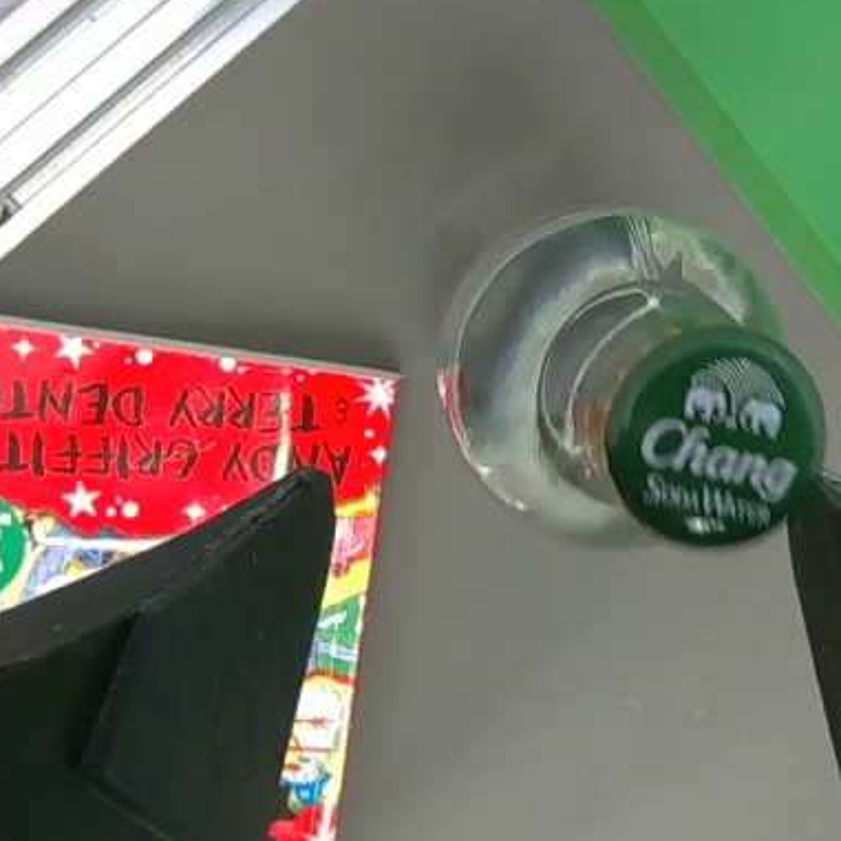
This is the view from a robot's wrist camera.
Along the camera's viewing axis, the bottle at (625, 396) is 9.9 cm out.
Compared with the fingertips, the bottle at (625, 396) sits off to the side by 0.8 cm to the right.
